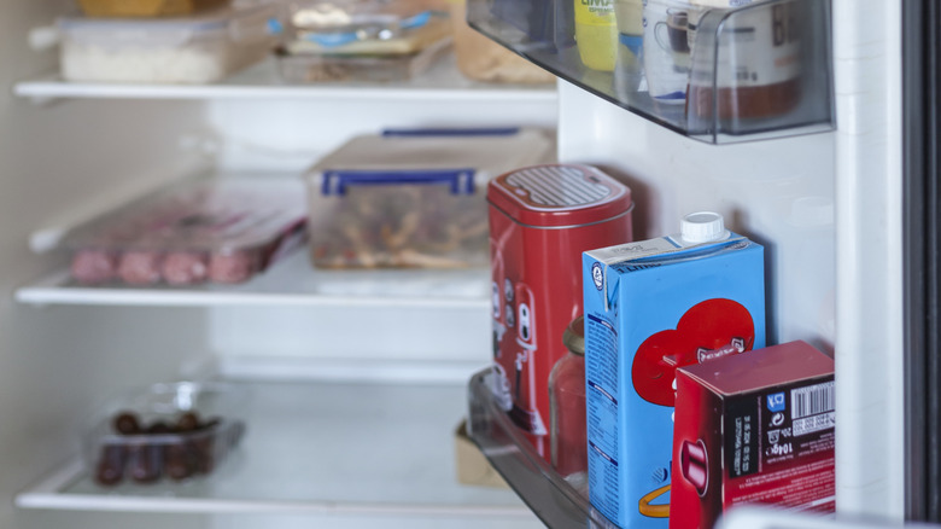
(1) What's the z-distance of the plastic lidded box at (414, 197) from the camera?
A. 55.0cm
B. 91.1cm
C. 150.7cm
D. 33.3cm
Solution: C
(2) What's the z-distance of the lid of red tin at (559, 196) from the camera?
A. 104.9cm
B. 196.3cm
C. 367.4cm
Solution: A
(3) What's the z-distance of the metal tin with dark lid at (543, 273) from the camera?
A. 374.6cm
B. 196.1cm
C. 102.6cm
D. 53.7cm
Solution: C
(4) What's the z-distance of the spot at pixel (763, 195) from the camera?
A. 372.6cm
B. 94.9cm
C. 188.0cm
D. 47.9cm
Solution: B
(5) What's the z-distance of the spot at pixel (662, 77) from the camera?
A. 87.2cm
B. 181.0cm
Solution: A
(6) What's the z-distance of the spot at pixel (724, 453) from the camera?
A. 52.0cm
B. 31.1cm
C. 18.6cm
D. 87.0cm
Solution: D
